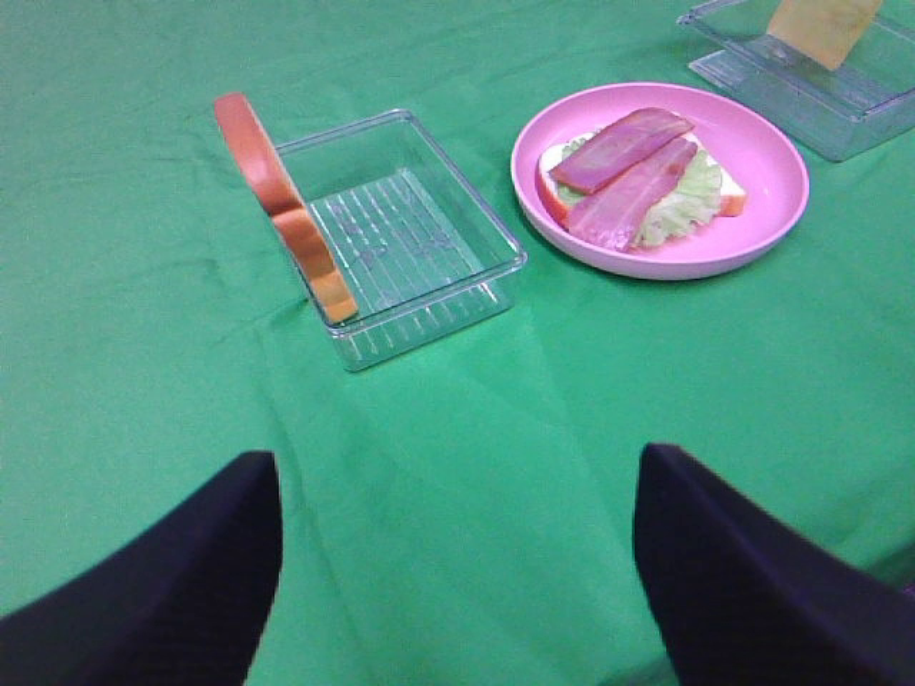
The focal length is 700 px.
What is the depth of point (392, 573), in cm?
36.1
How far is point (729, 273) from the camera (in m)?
0.486
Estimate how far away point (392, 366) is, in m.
0.446
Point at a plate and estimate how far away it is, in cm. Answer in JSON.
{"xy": [754, 150], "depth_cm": 54.7}
